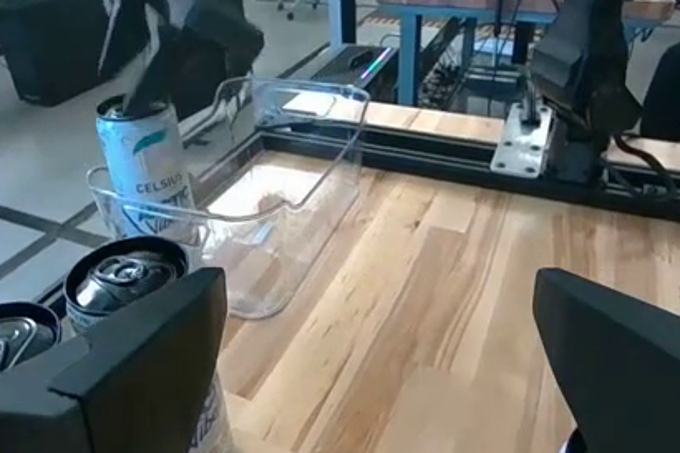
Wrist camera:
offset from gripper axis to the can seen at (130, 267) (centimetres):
10.6 left; 5.7 down
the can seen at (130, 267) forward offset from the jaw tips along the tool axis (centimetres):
12.4
